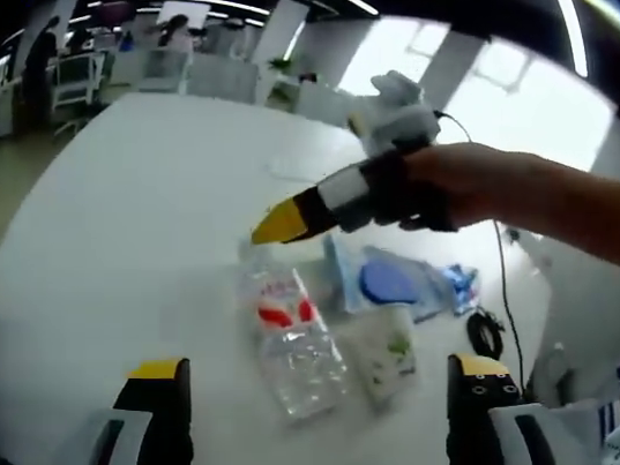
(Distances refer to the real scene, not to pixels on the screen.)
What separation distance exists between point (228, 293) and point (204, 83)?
143.6 cm

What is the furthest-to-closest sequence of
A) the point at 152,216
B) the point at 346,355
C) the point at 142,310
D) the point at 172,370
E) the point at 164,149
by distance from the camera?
the point at 164,149
the point at 152,216
the point at 346,355
the point at 142,310
the point at 172,370

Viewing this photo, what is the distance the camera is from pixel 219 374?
163mm

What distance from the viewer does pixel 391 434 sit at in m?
0.165

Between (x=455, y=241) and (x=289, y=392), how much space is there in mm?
636

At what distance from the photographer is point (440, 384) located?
0.752 feet

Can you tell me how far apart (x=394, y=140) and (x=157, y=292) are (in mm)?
249

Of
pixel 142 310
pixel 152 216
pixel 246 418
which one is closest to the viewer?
pixel 246 418

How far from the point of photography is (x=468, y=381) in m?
0.069

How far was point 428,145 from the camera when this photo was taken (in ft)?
0.583

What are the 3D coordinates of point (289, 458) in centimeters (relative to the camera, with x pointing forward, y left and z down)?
(12.6, 1.7, 17.1)

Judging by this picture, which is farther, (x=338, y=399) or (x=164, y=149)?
(x=164, y=149)

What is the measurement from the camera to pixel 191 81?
109.1 cm

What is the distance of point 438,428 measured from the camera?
0.179 meters

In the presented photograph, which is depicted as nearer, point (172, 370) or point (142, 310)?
point (172, 370)

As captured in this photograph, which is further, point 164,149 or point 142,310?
point 164,149

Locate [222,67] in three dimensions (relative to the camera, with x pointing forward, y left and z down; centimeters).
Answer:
(116.2, 52.1, -100.8)

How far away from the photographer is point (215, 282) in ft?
0.759

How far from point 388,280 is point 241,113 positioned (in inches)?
27.24

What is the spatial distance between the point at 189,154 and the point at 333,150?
464mm

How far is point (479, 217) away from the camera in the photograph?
167 mm

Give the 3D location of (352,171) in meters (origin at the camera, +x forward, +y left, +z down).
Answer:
(0.179, -0.032, -0.046)

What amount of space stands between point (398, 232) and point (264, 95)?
3199mm
